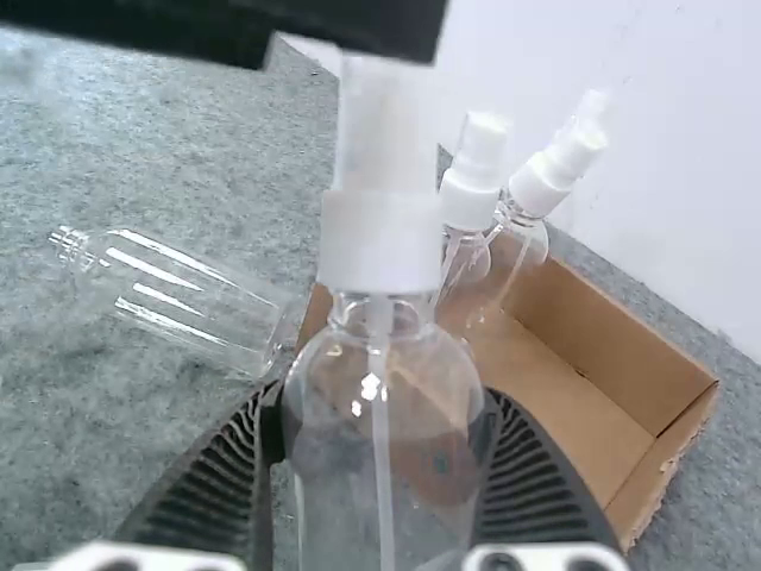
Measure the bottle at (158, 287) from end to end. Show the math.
Real span ≈ 13.3 cm
Opposite edges: (51, 242), (282, 339)
Span in pixels = √((282 - 51)² + (339 - 242)²) = 251 px
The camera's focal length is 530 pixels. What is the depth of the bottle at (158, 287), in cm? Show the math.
Distance from the camera = focal length · real span / span in pixels = 530 · 13.3 / 251 = 28.1 cm
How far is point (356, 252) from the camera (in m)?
0.099
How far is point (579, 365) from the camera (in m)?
0.350
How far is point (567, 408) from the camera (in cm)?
32.5
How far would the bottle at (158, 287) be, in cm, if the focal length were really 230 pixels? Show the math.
Distance from the camera = focal length · real span / span in pixels = 230 · 13.3 / 251 = 12.2 cm
